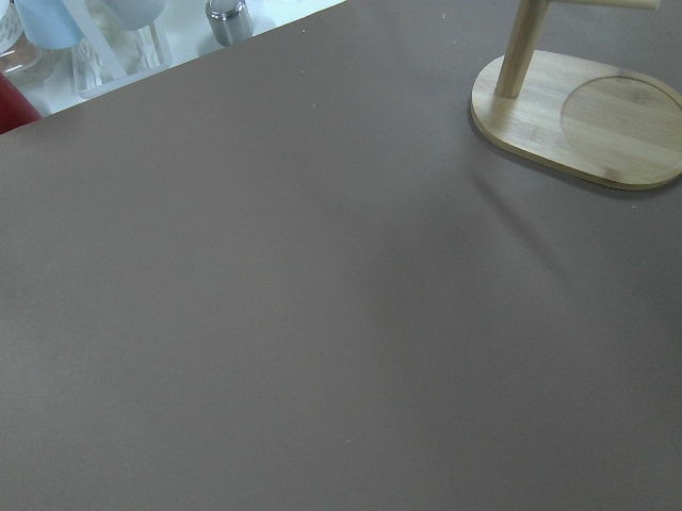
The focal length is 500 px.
| farther item, pixel [655, 258] vs pixel [398, 94] | Pixel [398, 94]. |
| how much farther pixel [457, 17] is than pixel [178, 367] | 13.6 cm. |
| spatial distance pixel [482, 159] to pixel [420, 200] | 7.7 cm. |
| pixel [178, 367] to pixel [366, 297] dist | 17.3 cm. |
| sensor-to-pixel [420, 200] distance | 47.3 cm. |
| depth of pixel [366, 297] | 43.8 cm. |
